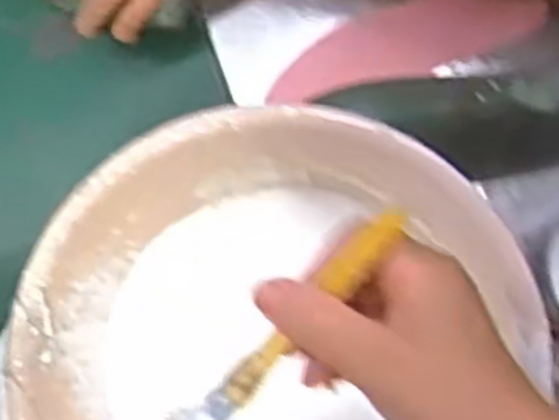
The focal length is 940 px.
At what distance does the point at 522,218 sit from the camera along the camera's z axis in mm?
647

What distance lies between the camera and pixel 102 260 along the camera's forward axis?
60.9cm

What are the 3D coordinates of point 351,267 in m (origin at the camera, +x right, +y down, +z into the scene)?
(0.029, 0.025, 0.396)

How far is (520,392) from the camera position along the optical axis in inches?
14.64

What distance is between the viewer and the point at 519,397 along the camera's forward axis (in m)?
0.370

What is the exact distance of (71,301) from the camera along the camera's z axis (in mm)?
591

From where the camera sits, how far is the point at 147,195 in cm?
59.7

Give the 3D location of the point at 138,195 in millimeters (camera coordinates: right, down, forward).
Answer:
(-89, -8, 590)

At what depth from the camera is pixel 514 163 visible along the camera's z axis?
65.1 centimetres

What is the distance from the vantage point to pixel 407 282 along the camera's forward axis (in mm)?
393

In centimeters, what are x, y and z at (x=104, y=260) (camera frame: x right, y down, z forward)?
(-11.6, 3.4, 61.0)

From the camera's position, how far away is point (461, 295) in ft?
1.256
